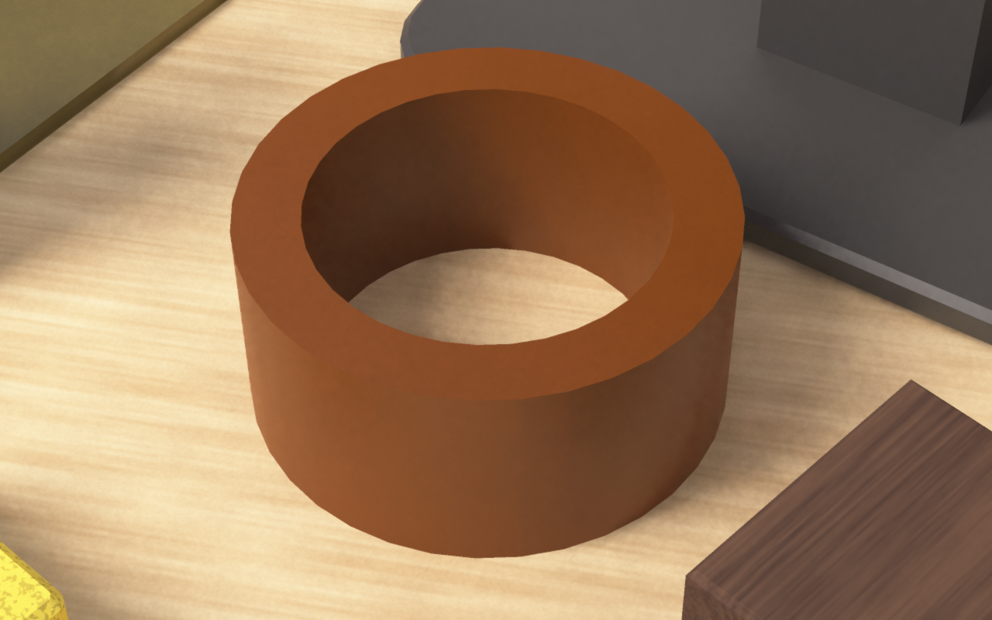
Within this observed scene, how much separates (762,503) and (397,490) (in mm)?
77

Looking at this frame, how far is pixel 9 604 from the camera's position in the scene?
1.245 ft

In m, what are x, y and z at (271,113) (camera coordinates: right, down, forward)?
(-0.056, -0.049, 0.527)

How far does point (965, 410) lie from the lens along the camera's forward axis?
457mm

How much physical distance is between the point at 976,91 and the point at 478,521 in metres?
0.173

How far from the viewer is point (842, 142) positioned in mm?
502

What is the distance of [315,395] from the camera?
0.413 m

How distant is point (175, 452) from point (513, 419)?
8.8 centimetres

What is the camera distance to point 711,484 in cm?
44.3

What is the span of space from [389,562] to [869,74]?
176 mm

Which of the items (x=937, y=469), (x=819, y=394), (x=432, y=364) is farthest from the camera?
(x=819, y=394)

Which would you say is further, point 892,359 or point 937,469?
point 892,359

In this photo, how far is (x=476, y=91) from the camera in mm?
458

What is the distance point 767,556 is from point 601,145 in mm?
132

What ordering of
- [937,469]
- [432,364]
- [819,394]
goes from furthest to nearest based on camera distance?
[819,394], [432,364], [937,469]

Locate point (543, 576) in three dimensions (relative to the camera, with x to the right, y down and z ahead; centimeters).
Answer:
(1.0, 5.4, 42.6)

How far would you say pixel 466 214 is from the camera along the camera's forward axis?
1.589 feet

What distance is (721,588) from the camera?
348 mm

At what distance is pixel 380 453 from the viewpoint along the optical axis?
413 mm

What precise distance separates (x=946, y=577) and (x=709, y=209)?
0.109 m

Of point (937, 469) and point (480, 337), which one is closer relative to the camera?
point (937, 469)

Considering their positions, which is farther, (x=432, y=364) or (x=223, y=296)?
(x=223, y=296)

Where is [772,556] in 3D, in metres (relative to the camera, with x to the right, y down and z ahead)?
(0.046, 0.041, 0.353)
